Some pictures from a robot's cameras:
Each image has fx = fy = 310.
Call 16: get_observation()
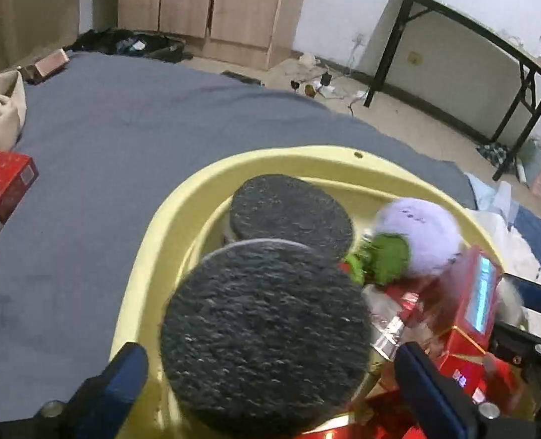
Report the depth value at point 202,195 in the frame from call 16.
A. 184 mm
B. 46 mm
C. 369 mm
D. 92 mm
A. 184 mm
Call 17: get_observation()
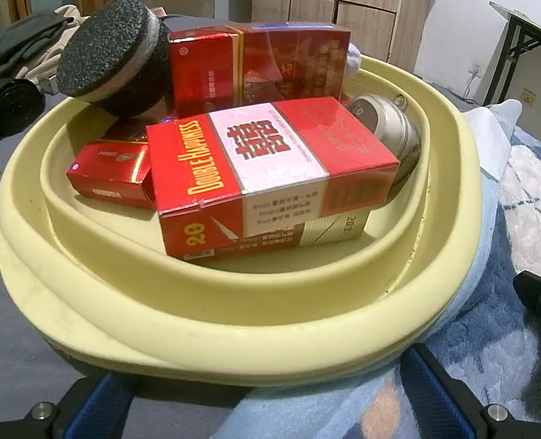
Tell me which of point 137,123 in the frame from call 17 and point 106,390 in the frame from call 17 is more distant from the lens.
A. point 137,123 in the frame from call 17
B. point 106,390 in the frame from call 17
A. point 137,123 in the frame from call 17
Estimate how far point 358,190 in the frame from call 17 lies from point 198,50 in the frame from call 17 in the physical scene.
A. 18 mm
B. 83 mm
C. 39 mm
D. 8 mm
B. 83 mm
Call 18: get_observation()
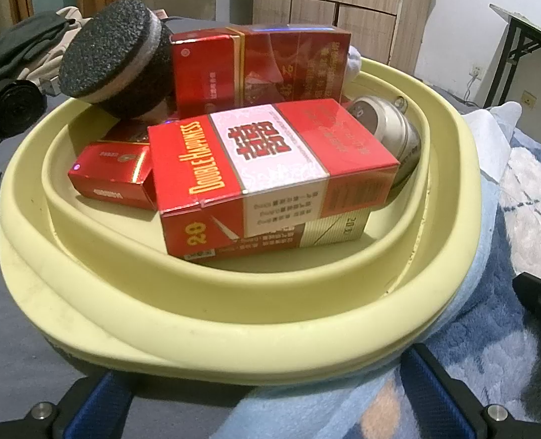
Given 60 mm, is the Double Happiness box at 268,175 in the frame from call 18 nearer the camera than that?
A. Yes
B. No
B. No
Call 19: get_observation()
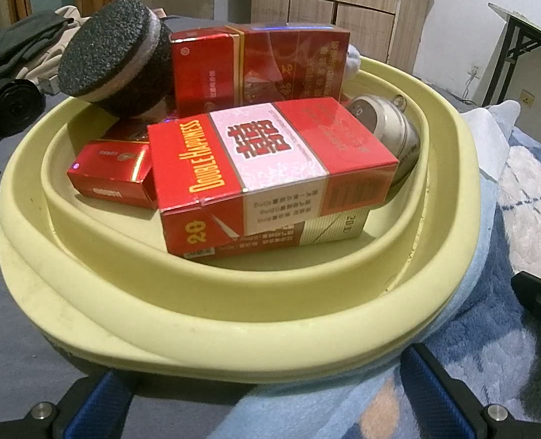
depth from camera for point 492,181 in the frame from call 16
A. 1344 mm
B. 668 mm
A. 1344 mm
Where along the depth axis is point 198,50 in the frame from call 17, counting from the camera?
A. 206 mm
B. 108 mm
B. 108 mm
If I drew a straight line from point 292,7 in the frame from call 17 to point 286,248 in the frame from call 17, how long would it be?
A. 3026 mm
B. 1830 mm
B. 1830 mm
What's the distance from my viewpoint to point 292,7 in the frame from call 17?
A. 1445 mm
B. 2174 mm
A. 1445 mm
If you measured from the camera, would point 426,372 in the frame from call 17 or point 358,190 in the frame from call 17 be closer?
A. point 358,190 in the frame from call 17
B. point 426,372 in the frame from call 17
B. point 426,372 in the frame from call 17
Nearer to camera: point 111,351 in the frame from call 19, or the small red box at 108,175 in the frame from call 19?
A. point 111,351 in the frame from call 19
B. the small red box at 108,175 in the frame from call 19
A. point 111,351 in the frame from call 19
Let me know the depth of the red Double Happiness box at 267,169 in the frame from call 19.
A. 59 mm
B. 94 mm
B. 94 mm
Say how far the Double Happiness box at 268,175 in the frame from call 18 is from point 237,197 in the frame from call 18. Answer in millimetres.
12 mm
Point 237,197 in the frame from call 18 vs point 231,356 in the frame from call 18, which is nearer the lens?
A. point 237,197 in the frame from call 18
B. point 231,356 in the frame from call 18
B. point 231,356 in the frame from call 18
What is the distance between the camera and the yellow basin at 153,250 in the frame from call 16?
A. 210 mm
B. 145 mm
B. 145 mm
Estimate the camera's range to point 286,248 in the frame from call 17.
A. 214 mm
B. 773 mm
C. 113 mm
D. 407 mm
C. 113 mm
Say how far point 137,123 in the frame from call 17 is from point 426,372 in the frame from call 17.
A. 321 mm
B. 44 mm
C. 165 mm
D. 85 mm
C. 165 mm
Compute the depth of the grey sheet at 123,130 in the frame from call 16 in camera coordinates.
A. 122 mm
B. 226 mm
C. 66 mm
B. 226 mm
